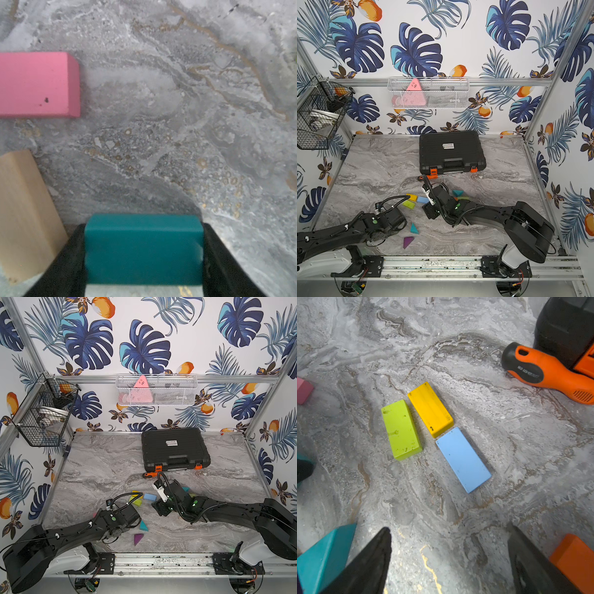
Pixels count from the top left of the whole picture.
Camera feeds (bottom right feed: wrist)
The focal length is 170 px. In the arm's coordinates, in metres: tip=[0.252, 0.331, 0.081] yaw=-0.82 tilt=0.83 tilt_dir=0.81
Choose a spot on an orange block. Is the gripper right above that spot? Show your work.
Orange block: at (585, 567)
Spot straight below the gripper: (456, 526)
Offset right in the picture ≈ 0.103 m
Offset up in the picture ≈ -0.025 m
Picture right, in the arm's axes = (cos(yaw), sin(yaw)) = (cos(-0.82), sin(-0.82)) = (0.682, -0.731)
Picture up, in the arm's axes = (-sin(yaw), cos(yaw)) = (0.731, 0.682)
Move = offset right × picture right + offset up × picture up = 0.103 × (0.682, -0.731) + (-0.025) × (0.731, 0.682) = (0.052, -0.092) m
New position = tip + move = (0.252, 0.331) + (0.052, -0.092) = (0.304, 0.239) m
Length of the move = √(0.052² + (-0.092)²) = 0.106 m
Lined up (within 0.02 m)? 0.106 ≥ 0.02, so no
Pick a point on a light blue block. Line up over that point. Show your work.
Light blue block: at (463, 459)
Spot straight below the gripper: (456, 526)
Offset right in the picture ≈ 0.008 m
Offset up in the picture ≈ 0.058 m
Picture right, in the arm's axes = (cos(yaw), sin(yaw)) = (cos(-0.82), sin(-0.82)) = (0.682, -0.731)
Picture up, in the arm's axes = (-sin(yaw), cos(yaw)) = (0.731, 0.682)
Move = offset right × picture right + offset up × picture up = 0.008 × (0.682, -0.731) + 0.058 × (0.731, 0.682) = (0.048, 0.034) m
New position = tip + move = (0.252, 0.331) + (0.048, 0.034) = (0.300, 0.365) m
Length of the move = √(0.048² + 0.034²) = 0.059 m
Lined up before the move (within 0.02 m)? 0.059 ≥ 0.02, so no
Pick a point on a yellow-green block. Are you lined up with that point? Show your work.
Yellow-green block: at (401, 429)
Spot straight below the gripper: (456, 526)
Offset right in the picture ≈ -0.058 m
Offset up in the picture ≈ 0.091 m
Picture right, in the arm's axes = (cos(yaw), sin(yaw)) = (cos(-0.82), sin(-0.82)) = (0.682, -0.731)
Picture up, in the arm's axes = (-sin(yaw), cos(yaw)) = (0.731, 0.682)
Move = offset right × picture right + offset up × picture up = -0.058 × (0.682, -0.731) + 0.091 × (0.731, 0.682) = (0.027, 0.104) m
New position = tip + move = (0.252, 0.331) + (0.027, 0.104) = (0.279, 0.435) m
Length of the move = √(0.027² + 0.104²) = 0.107 m
Lined up (within 0.02 m)? 0.107 ≥ 0.02, so no
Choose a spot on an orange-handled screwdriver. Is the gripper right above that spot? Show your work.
Orange-handled screwdriver: at (552, 374)
Spot straight below the gripper: (456, 526)
Offset right in the picture ≈ 0.103 m
Offset up in the picture ≈ 0.139 m
Picture right, in the arm's axes = (cos(yaw), sin(yaw)) = (cos(-0.82), sin(-0.82)) = (0.682, -0.731)
Picture up, in the arm's axes = (-sin(yaw), cos(yaw)) = (0.731, 0.682)
Move = offset right × picture right + offset up × picture up = 0.103 × (0.682, -0.731) + 0.139 × (0.731, 0.682) = (0.172, 0.020) m
New position = tip + move = (0.252, 0.331) + (0.172, 0.020) = (0.424, 0.351) m
Length of the move = √(0.172² + 0.020²) = 0.173 m
Lined up (within 0.02 m)? 0.173 ≥ 0.02, so no
